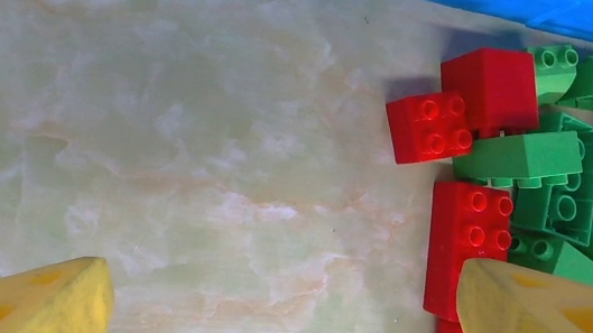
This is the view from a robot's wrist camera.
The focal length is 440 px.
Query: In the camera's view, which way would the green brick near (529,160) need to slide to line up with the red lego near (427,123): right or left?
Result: left
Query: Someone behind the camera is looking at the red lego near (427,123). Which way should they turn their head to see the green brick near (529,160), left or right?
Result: right
